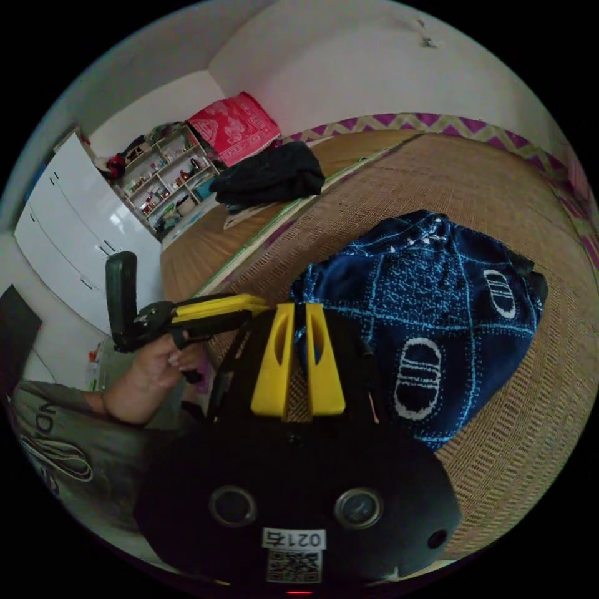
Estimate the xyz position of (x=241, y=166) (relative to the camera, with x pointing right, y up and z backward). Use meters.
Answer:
(-0.230, 0.520, -0.526)

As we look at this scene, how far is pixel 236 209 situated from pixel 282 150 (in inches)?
11.86

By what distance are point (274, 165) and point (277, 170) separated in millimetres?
34

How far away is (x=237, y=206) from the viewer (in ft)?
2.01

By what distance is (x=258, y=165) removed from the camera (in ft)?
1.67

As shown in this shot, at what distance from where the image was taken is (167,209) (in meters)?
1.92

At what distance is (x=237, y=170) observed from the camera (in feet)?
1.71

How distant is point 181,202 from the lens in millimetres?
2007

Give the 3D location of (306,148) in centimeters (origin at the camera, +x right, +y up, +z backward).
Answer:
(1.5, 55.5, -48.5)

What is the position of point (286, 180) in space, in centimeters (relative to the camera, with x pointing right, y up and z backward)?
(-5.0, 40.6, -49.6)

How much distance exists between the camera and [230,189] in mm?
515

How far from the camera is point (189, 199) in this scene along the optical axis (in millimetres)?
1984

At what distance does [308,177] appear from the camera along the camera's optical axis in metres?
0.48

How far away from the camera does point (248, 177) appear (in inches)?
19.84
